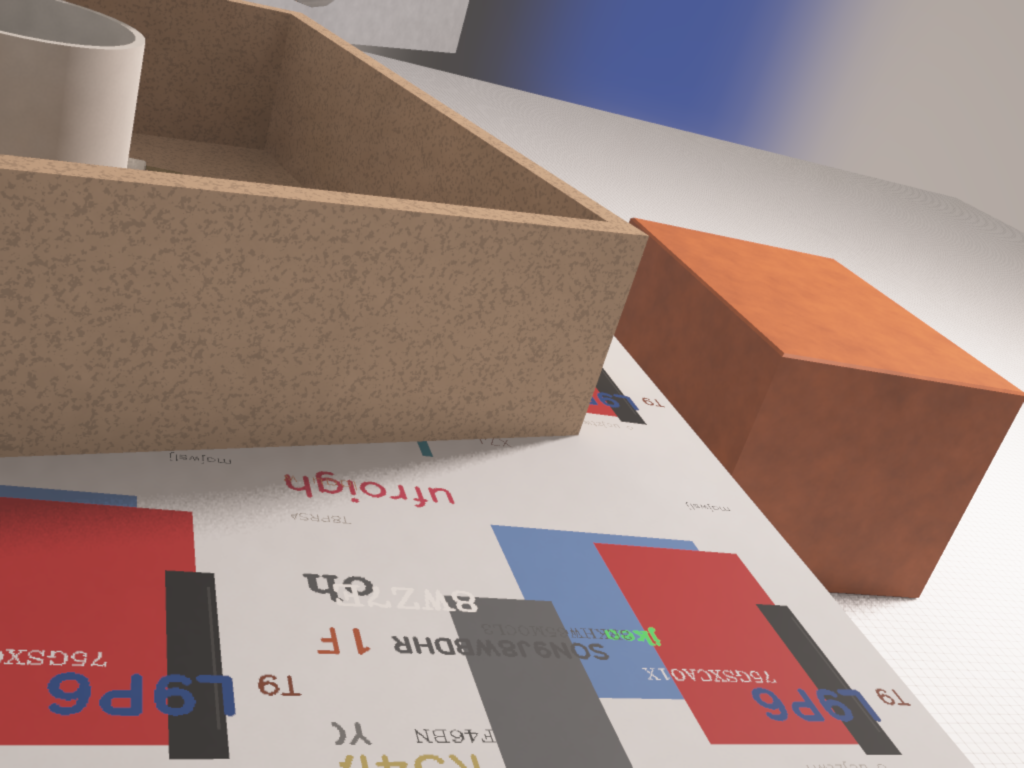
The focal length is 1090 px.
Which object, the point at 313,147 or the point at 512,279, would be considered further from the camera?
the point at 313,147

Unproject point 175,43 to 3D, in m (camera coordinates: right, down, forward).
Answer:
(-0.164, -0.166, 0.529)

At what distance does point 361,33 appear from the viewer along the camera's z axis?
5026 mm

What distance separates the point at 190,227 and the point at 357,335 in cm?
6.0

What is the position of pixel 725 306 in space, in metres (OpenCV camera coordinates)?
(0.308, -0.112, 1.565)

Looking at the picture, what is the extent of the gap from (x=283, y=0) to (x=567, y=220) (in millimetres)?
4588

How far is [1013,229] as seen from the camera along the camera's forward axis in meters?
5.744

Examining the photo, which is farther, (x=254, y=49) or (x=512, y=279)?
(x=254, y=49)

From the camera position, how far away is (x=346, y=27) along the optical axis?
4.926m

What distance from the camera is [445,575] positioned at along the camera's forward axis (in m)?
0.281

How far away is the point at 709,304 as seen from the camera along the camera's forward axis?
1.605m

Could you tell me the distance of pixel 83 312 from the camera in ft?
0.867

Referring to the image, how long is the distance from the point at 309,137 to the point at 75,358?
11.37 inches

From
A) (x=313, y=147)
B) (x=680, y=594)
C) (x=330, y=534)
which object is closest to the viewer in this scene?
(x=330, y=534)

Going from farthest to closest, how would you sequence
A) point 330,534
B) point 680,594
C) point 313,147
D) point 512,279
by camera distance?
1. point 313,147
2. point 512,279
3. point 680,594
4. point 330,534

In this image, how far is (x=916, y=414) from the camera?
1.543 metres

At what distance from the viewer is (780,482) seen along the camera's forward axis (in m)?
1.530

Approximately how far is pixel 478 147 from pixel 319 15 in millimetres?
4675

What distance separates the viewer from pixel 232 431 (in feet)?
0.997

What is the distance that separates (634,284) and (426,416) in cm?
152.0

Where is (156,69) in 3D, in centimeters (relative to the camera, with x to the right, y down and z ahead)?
(-17.4, -15.4, 53.0)

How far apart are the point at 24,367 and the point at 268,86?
33.6cm

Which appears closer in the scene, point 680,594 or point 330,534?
point 330,534
